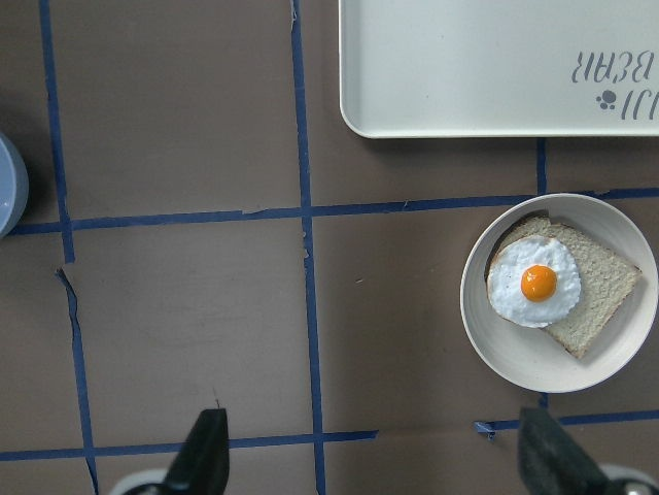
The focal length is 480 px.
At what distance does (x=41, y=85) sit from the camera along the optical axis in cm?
46.6

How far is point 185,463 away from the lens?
0.115 meters

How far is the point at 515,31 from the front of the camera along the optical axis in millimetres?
470

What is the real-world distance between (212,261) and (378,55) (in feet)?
0.863

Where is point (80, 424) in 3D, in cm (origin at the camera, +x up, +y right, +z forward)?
(-18.3, -26.3, 49.8)

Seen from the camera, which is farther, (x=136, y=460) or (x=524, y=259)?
(x=136, y=460)

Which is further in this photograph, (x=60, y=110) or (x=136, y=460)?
(x=136, y=460)

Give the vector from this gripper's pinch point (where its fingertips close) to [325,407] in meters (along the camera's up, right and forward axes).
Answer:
(-0.109, -0.019, 0.342)

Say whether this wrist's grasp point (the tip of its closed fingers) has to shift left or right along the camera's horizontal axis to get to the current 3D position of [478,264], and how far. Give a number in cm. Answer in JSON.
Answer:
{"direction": "right", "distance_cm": 13.2}

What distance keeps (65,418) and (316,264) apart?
30.8cm

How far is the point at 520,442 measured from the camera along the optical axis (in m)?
0.146

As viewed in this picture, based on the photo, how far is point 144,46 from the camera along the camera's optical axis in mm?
465

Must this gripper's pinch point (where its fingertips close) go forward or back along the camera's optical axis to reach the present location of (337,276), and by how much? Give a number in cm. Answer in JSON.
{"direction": "forward", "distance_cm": 33.0}

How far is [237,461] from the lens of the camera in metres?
0.506

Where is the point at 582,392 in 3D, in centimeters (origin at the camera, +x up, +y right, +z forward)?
(-15.2, 26.6, 50.7)

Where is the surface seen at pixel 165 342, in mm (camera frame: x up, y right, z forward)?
(-96, -172, 492)

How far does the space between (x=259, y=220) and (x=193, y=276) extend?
9.0 centimetres

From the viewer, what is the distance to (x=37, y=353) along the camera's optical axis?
1.608ft

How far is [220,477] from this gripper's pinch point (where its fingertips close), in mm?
51

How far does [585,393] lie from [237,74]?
488 millimetres

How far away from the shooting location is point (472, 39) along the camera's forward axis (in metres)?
0.470

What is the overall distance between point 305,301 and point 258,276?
0.177 ft

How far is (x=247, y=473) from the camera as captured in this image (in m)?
0.507

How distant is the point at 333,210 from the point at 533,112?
223mm
